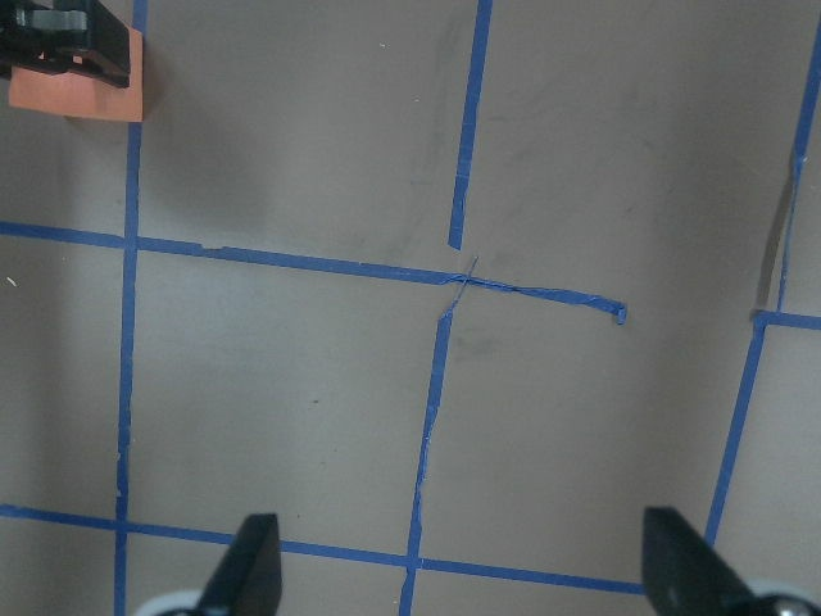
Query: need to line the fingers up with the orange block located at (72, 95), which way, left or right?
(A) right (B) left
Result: (B)
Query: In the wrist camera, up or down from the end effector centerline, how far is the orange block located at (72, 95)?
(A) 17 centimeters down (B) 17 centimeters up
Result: (B)
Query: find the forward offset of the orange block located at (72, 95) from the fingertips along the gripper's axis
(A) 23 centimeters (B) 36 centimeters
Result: (A)
